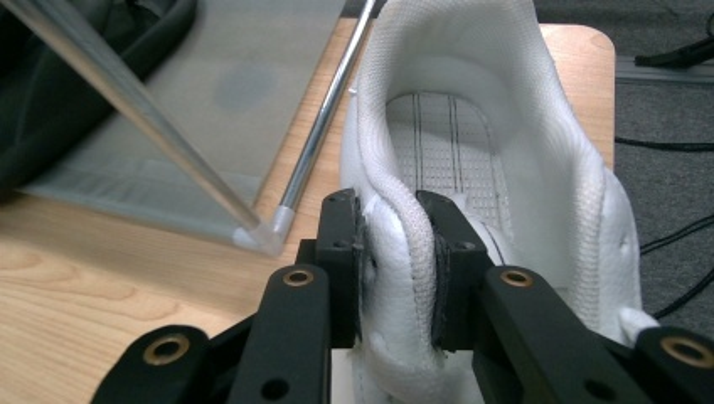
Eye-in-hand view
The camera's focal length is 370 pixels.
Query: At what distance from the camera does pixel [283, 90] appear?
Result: 26.9 cm
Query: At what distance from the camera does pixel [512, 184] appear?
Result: 16.7 cm
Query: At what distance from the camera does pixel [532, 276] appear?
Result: 7.1 cm
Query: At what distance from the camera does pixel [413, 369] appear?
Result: 8.6 cm
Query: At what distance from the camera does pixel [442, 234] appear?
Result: 8.4 cm
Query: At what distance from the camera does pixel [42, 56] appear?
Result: 25.3 cm
